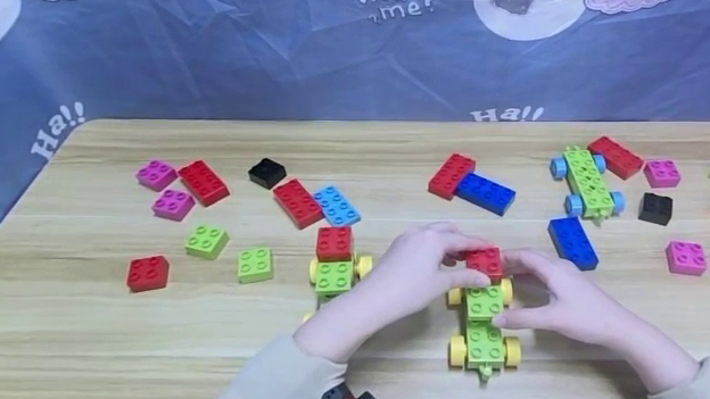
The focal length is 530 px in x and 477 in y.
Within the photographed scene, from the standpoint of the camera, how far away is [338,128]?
71.9 cm

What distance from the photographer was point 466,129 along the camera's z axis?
0.697m

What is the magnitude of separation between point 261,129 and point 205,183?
12.4 cm

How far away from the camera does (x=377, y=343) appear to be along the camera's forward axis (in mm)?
532

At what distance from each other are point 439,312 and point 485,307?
2.85 inches

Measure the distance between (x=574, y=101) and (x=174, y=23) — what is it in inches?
19.66

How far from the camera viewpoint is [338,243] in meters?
0.509

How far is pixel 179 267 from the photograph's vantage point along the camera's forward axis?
0.599 metres

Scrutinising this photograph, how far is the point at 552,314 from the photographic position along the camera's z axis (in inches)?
17.15

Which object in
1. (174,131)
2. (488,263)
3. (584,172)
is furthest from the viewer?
(174,131)

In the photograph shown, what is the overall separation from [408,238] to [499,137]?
0.305 m

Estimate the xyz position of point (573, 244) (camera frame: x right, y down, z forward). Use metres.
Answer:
(0.229, 0.054, 0.539)

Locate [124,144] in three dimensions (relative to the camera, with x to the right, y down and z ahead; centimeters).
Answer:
(-29.6, -8.3, 73.0)

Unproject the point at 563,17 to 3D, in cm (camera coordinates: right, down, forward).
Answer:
(23.1, -22.4, 54.2)

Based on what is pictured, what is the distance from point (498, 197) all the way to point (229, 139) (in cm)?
36.3

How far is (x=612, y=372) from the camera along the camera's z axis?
0.474 metres

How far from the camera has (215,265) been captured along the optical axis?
1.959 feet

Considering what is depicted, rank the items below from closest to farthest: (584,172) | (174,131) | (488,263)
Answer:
(488,263) < (584,172) < (174,131)

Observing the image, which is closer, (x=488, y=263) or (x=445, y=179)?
(x=488, y=263)

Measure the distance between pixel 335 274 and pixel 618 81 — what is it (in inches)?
17.16

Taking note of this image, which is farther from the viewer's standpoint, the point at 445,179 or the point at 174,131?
the point at 174,131

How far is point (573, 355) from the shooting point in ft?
1.607

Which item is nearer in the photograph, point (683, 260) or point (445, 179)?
point (683, 260)
